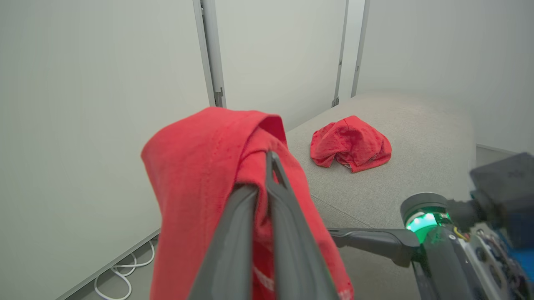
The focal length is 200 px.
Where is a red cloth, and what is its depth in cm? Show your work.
Location: (347, 141)
Endpoints: (312, 158), (382, 134)
Apparent span = √((382 - 312)² + (158 - 134)²) = 74 px
Physical span ≈ 18.4 cm
Depth = focal length × physical span / apparent span = 200 × 18.4 / 74 = 49.7 cm
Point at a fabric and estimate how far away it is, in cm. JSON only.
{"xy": [425, 125], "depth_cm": 71.5}
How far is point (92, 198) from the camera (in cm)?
53.2
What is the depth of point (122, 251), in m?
0.63
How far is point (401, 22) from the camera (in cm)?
110.3
